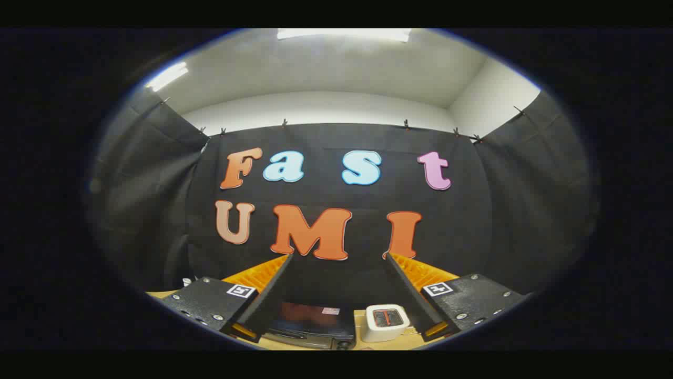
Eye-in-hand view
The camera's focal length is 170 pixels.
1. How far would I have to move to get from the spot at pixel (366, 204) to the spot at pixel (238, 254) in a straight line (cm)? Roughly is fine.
approximately 79cm
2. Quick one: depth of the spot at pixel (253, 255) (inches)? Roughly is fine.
approximately 31in
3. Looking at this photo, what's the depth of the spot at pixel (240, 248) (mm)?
approximately 813mm
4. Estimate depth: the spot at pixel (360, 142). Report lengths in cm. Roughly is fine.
approximately 100cm
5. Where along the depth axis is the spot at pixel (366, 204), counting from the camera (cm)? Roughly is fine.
approximately 86cm
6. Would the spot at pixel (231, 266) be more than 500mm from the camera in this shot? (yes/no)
yes
